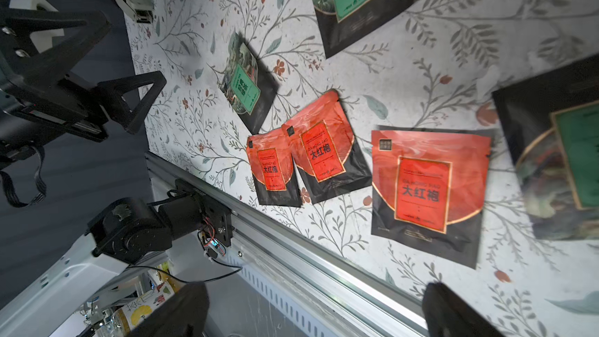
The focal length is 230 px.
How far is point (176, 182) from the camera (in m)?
0.494
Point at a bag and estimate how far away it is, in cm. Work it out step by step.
Position in the image: (328, 157)
Edge pixels: (307, 106), (343, 193)
Size in the image = sqrt((343 - 307)^2 + (193 - 106)^2) = 94 px
Real size ≈ 8.7 cm
Distance from the camera = focal length * real size / size in the image = 230 * 8.7 / 94 = 21.3 cm
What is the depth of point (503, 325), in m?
0.164
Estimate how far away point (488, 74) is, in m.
0.140
